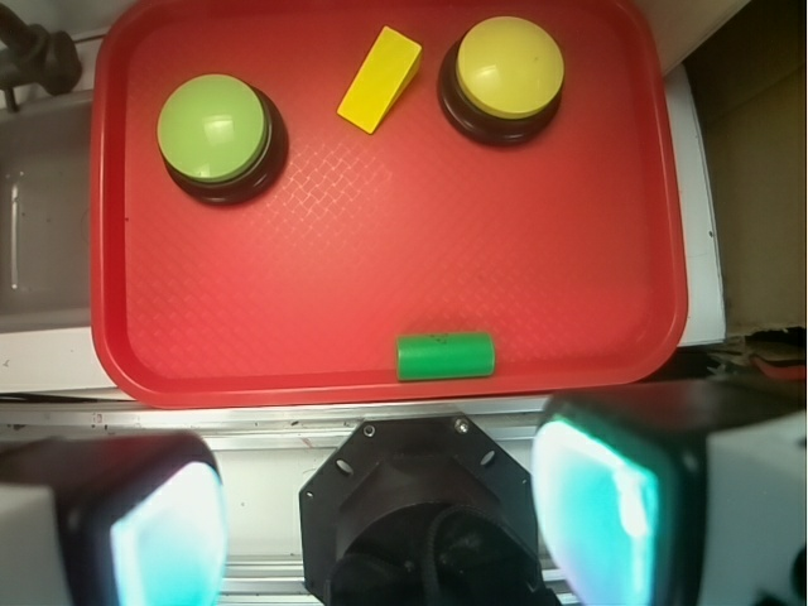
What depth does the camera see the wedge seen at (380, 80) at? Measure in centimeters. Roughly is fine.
The wedge seen at (380, 80) sits about 28 cm away.
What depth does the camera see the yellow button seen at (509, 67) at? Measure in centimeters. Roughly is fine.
The yellow button seen at (509, 67) sits about 26 cm away.
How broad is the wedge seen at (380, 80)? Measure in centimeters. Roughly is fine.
Around 3 cm across.
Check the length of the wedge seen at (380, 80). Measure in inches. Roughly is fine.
Around 3 in long.
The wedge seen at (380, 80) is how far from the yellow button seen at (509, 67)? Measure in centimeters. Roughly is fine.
Somewhere around 8 cm.
